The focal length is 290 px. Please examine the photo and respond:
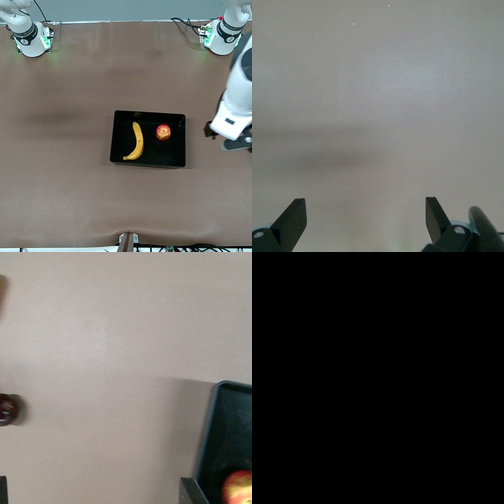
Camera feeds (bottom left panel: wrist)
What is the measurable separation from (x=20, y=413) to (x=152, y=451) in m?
0.262

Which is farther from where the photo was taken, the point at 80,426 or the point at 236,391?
the point at 80,426

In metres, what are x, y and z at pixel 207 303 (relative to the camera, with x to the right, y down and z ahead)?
(0.132, -0.122, 0.485)

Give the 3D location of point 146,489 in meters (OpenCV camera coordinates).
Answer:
(0.036, 0.198, 0.516)

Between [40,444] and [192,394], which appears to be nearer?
[192,394]

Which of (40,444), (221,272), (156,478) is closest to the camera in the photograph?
(221,272)

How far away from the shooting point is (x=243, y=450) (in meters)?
0.484

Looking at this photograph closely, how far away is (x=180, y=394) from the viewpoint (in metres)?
0.498

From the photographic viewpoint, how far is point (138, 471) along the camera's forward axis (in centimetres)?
51.7

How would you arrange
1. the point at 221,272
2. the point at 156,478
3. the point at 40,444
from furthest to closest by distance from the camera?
the point at 40,444
the point at 156,478
the point at 221,272

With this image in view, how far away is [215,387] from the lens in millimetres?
486

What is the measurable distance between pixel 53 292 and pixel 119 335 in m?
0.149

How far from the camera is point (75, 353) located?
0.526 meters

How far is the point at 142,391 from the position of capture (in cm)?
50.9

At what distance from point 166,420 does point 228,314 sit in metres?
0.201

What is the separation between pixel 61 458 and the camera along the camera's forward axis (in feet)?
1.777

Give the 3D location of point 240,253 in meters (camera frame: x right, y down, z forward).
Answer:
(0.181, -0.197, 0.473)

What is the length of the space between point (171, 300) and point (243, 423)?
23.5 cm

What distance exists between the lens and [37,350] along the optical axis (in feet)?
1.771

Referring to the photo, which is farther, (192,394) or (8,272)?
(8,272)

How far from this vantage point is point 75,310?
1.718 ft

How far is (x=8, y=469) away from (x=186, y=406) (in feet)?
1.203

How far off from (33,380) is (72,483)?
208 mm
